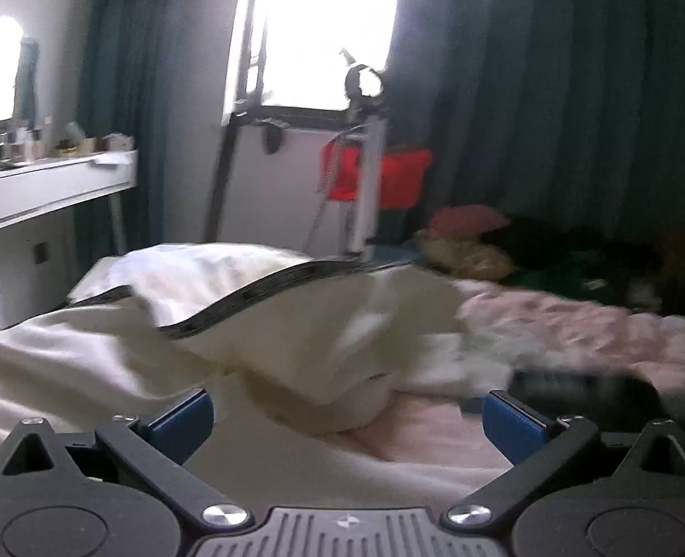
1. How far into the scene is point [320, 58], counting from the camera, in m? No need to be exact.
1.7
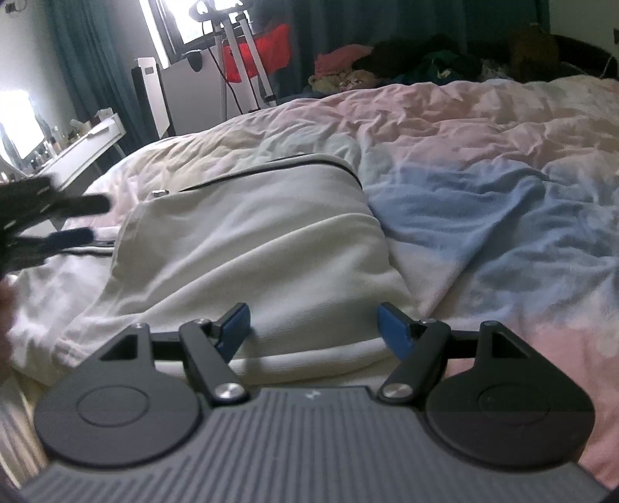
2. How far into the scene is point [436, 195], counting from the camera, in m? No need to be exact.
0.3
